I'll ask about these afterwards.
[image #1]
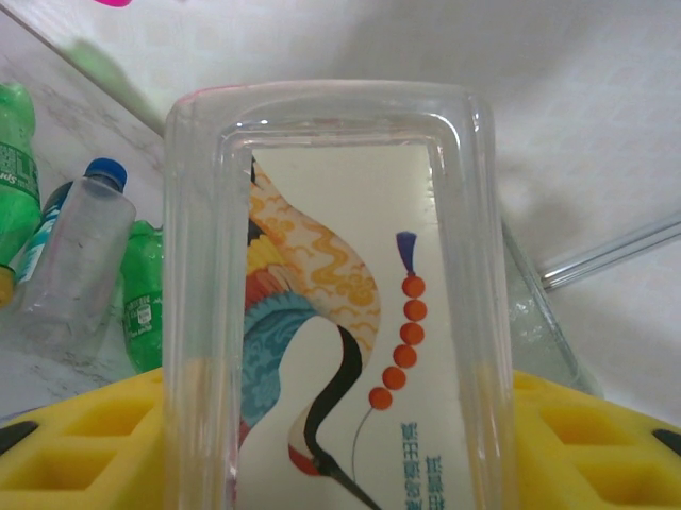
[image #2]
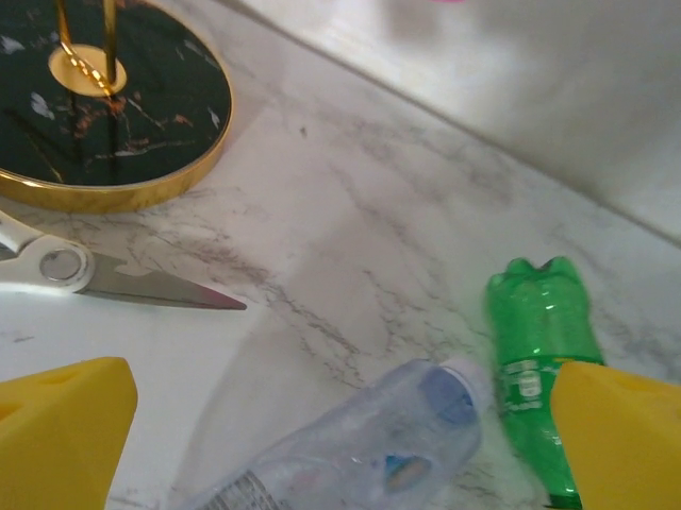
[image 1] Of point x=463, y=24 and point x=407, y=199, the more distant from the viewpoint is point x=463, y=24.
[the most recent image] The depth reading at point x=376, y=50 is 0.345 m.
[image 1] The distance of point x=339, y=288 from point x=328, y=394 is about 0.017 m.
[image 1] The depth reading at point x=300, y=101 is 0.073 m.
